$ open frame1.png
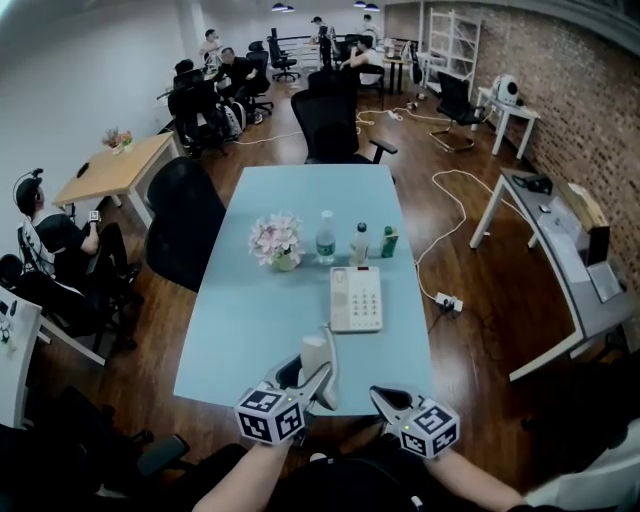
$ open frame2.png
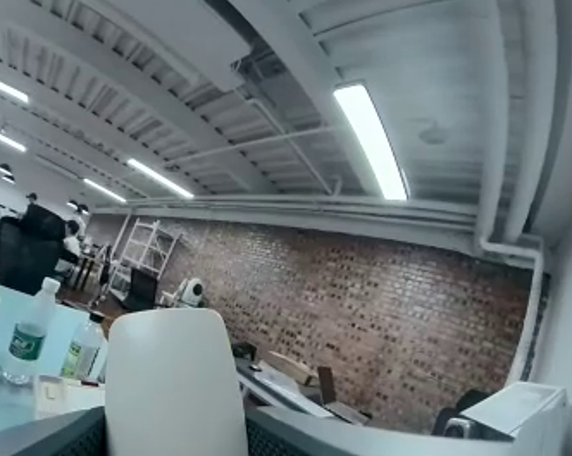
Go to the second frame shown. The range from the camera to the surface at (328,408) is 4 feet.
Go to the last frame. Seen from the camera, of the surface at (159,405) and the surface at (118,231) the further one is the surface at (118,231).
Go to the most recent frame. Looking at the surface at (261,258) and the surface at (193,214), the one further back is the surface at (193,214).
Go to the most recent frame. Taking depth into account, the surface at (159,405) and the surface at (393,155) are 7 feet apart.
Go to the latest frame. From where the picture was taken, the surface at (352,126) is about 6 feet away.
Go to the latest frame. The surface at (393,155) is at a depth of 7 feet.
